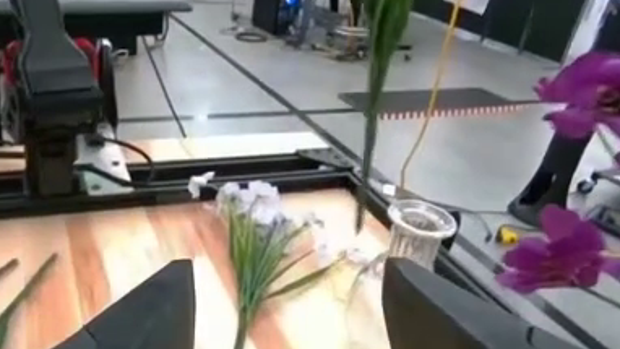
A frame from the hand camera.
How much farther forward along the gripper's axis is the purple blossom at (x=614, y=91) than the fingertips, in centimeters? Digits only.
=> 5.5
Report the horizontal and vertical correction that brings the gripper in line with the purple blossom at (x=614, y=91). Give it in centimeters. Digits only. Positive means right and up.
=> [+9.7, +3.0]
